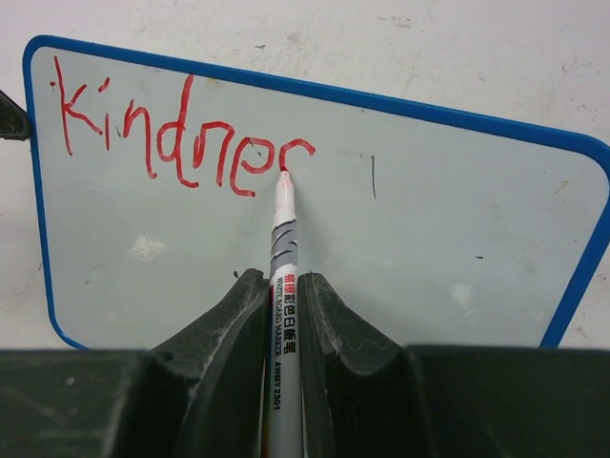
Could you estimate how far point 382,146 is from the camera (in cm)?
17.1

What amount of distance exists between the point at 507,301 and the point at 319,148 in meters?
0.101

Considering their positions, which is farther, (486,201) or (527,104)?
(527,104)

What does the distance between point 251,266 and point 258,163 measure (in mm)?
55

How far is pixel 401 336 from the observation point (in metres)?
0.194

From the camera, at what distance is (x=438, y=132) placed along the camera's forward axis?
0.162 meters

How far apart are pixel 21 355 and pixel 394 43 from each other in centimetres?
48.2

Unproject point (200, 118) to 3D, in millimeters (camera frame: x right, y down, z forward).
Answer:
(-51, -54, 200)

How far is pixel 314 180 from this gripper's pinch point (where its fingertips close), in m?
0.056

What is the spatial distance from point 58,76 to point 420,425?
26.5 cm

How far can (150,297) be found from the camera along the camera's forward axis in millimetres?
252

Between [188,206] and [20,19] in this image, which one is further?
[20,19]

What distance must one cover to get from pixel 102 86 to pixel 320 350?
203 mm

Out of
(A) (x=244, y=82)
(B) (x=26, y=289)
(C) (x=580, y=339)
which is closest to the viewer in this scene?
(A) (x=244, y=82)

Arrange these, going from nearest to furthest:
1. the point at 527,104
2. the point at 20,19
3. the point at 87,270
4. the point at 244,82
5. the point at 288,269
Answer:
the point at 288,269 → the point at 244,82 → the point at 87,270 → the point at 527,104 → the point at 20,19

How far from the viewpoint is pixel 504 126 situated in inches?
6.01

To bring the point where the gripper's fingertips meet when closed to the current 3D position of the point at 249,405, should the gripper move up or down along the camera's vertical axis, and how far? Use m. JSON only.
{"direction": "down", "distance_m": 0.017}

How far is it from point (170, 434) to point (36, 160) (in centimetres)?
27.2

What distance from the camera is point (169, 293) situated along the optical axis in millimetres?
245

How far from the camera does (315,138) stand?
18.1cm

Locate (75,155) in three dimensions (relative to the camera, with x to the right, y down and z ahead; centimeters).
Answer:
(-13.6, -4.4, 23.9)

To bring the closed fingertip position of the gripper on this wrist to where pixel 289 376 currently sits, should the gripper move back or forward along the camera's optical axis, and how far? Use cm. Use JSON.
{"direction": "back", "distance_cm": 4.2}

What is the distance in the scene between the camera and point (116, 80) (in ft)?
0.695

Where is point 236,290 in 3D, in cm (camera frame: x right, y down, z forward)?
(-1.9, 1.7, 11.5)

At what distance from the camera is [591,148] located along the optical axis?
0.474 ft

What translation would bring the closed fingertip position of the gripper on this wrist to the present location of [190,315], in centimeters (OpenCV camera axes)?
(-6.0, 3.3, 9.5)

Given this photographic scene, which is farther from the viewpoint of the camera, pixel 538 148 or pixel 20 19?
pixel 20 19
